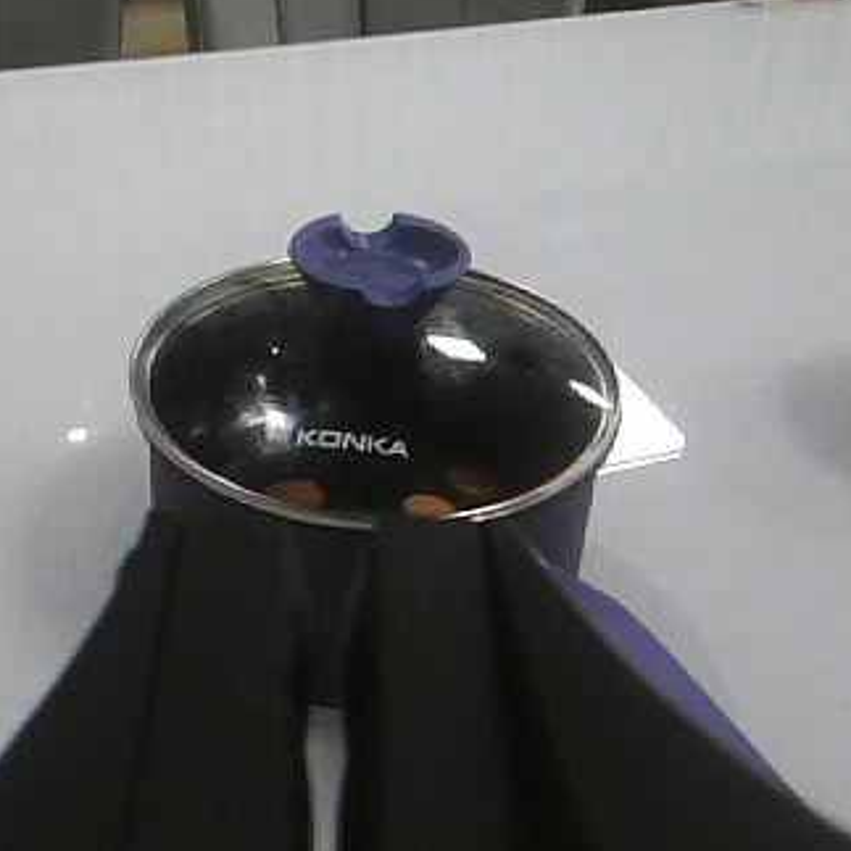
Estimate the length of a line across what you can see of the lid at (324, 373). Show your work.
True size ≈ 16.8 cm
Opposite edges: (132, 380), (609, 363)
Apparent size = √((609 − 132)² + (380 − 363)²) = 477 px
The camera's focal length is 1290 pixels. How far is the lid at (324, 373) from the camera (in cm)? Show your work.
Distance from the camera = focal length × true size ÷ apparent size = 1290 × 16.8 ÷ 477 = 45.4 cm
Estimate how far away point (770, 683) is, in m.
0.453
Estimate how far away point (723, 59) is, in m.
1.020
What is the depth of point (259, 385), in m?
0.453
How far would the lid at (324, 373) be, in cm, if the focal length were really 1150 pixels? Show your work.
Distance from the camera = focal length × true size ÷ apparent size = 1150 × 16.8 ÷ 477 = 40.5 cm
